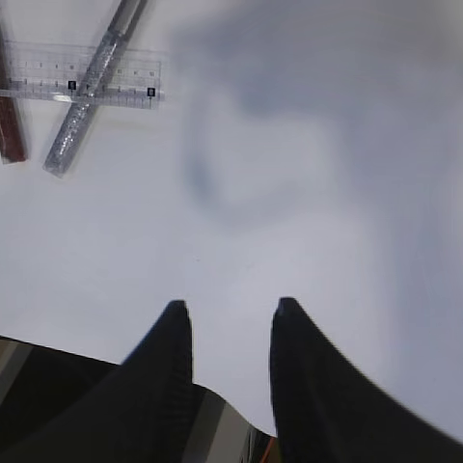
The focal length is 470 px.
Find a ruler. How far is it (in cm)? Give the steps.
Location: (48, 72)
Endpoints: (40, 99), (45, 45)
Span in pixels = √((45 - 40)² + (99 - 45)²) = 54 px
True span ≈ 3.4 cm
Distance = focal length × true span / span in pixels = 470 × 3.4 / 54 = 29.6 cm
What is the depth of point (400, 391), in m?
0.317
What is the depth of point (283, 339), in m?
0.100
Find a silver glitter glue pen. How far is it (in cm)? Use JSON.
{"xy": [106, 58], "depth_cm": 29.2}
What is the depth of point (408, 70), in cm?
28.0
